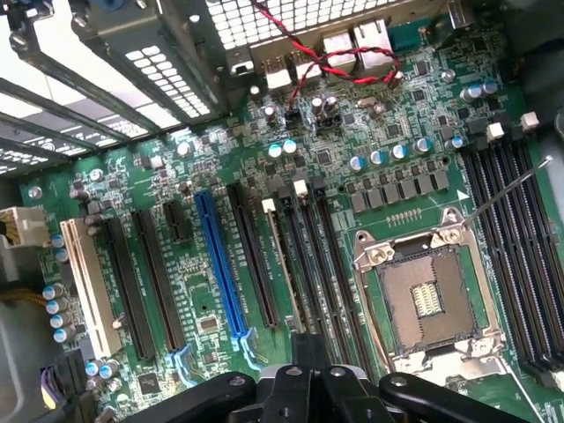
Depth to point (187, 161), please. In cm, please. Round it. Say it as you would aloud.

Twenty-two centimetres

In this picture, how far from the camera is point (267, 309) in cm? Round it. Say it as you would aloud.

Twenty-one centimetres

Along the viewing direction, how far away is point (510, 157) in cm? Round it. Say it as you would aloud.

Twenty-one centimetres

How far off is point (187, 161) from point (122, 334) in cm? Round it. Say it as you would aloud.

Twelve centimetres

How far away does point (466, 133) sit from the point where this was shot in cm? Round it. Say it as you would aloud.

Twenty-one centimetres

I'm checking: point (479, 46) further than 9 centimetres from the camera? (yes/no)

Yes

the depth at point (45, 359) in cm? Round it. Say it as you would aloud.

Twenty-one centimetres

